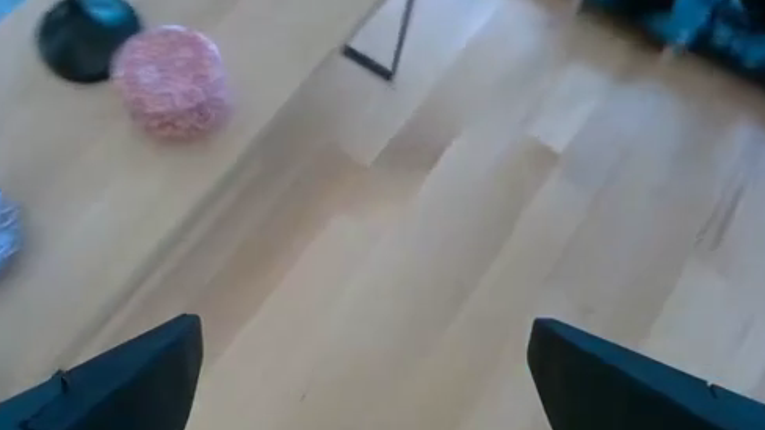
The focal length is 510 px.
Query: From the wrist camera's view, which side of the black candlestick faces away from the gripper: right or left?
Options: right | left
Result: left
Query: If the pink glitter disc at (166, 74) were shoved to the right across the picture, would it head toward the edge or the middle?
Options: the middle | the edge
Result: the middle
